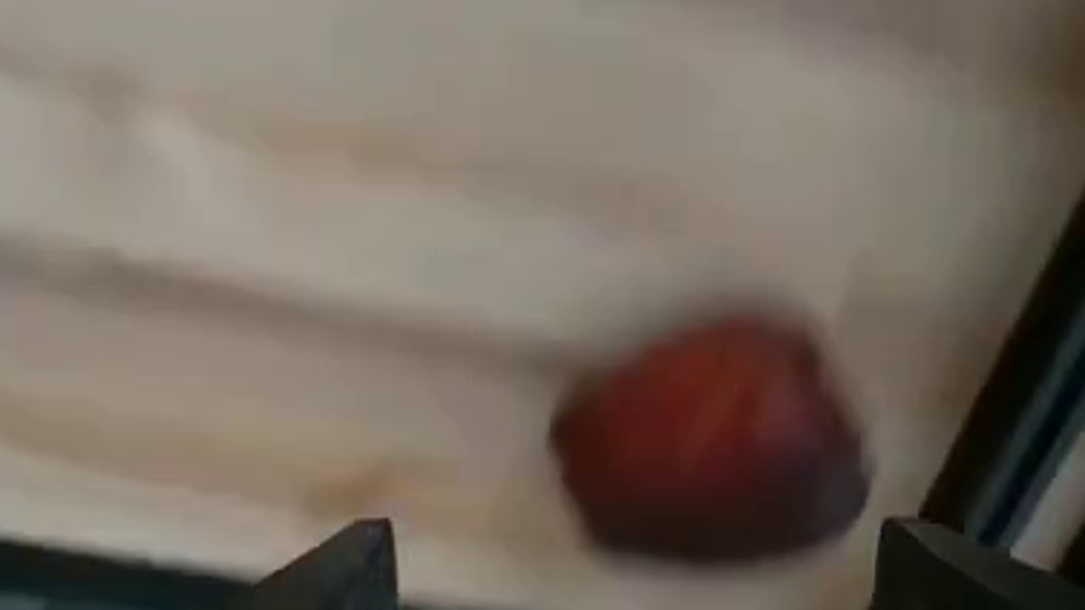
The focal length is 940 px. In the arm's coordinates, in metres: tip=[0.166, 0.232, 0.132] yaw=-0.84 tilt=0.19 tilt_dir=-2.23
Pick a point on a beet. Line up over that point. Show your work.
Beet: pixel (709, 435)
Going straight down, the gripper lands at: (591, 174)
Gap right in the picture ≈ 0.028 m
Gap up in the picture ≈ -0.054 m
Picture right, in the arm's axes = (cos(yaw), sin(yaw)) = (cos(-0.84), sin(-0.84)) = (0.667, -0.745)
Picture up, in the arm's axes = (-sin(yaw), cos(yaw)) = (0.745, 0.667)
Move = gap right × picture right + gap up × picture up = 0.028 × (0.667, -0.745) + (-0.054) × (0.745, 0.667) = (-0.022, -0.057) m
Goal = tip + move = (0.166, 0.232) + (-0.022, -0.057) = (0.144, 0.175) m
Distance to move = √((-0.022)² + (-0.057)²) = 0.061 m
Lined up already (within 0.02 m)? 0.061 ≥ 0.02, so no
